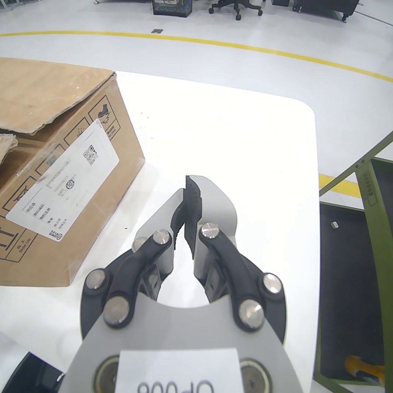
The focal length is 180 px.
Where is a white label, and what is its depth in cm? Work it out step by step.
Pixel: (64, 179)
Edges: (31, 230), (109, 139)
Span in the image = √((109 − 31)² + (230 − 139)²) = 120 px
True span ≈ 12.5 cm
Depth = focal length × true span ÷ span in the image = 180 × 12.5 ÷ 120 = 18.8 cm
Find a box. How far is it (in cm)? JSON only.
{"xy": [32, 157], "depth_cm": 14.7}
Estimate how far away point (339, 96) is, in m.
1.365
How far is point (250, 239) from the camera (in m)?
0.264
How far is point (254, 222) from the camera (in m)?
0.276
